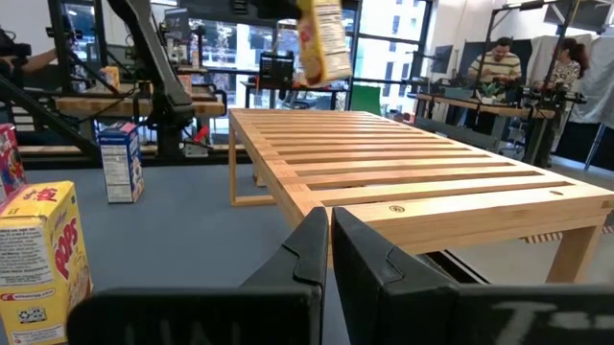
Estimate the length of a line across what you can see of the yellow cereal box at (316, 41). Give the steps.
True size ≈ 6.1 cm
Edge pixels: (299, 44), (344, 37)
Size in the image = √((344 - 299)² + (44 - 37)²) = 46 px
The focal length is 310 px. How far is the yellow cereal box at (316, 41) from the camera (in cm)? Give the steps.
Depth = focal length · true size / size in the image = 310 · 6.1 / 46 = 41.1 cm
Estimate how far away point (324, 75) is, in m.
0.398
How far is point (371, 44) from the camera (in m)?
3.485
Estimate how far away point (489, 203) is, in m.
0.179
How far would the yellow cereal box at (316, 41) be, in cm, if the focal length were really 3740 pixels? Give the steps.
Depth = focal length · true size / size in the image = 3740 · 6.1 / 46 = 496.0 cm
